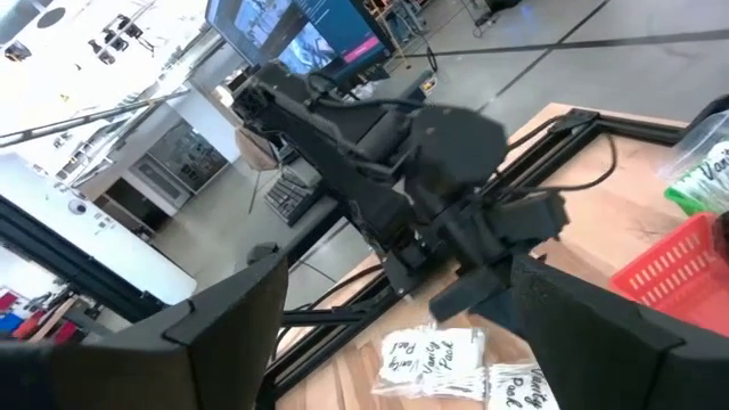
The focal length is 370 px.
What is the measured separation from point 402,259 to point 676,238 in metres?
0.358

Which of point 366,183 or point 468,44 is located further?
point 468,44

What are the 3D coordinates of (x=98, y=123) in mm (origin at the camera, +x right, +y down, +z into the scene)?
(-2846, -880, 3913)

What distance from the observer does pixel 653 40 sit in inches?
82.36

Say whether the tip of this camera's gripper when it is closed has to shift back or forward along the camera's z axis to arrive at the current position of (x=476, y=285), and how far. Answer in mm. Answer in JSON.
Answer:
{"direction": "forward", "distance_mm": 169}

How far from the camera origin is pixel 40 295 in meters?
3.836

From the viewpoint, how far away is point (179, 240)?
4.791 m

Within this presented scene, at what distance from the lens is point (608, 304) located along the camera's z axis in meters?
0.073

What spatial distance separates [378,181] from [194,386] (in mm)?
319

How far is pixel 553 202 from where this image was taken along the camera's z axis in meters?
0.311

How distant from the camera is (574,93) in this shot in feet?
7.268

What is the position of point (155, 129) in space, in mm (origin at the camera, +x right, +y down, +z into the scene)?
(-2545, -932, 4466)

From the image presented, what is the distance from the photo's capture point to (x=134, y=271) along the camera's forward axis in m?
3.612

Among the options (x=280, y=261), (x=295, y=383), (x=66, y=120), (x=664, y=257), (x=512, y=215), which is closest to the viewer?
(x=280, y=261)

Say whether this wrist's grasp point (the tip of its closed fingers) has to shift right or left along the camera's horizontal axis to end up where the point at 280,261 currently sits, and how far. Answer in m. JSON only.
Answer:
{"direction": "left", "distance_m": 0.033}

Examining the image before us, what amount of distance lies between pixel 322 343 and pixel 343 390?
0.108 meters

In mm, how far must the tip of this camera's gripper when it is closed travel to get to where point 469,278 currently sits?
192

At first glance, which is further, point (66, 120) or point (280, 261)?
point (66, 120)

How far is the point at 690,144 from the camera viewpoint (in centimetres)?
37.9

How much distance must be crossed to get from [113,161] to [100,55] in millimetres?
1205

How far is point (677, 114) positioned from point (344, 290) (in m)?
1.752

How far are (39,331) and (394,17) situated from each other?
5091mm

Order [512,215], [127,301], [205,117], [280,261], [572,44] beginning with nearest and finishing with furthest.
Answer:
1. [280,261]
2. [512,215]
3. [127,301]
4. [572,44]
5. [205,117]

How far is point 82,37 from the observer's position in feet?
11.744

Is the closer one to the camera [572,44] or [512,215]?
[512,215]

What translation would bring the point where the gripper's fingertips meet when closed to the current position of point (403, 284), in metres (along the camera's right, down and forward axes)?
(0.055, 0.111, 0.502)

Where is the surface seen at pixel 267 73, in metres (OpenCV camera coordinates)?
(-0.119, -0.161, 0.449)
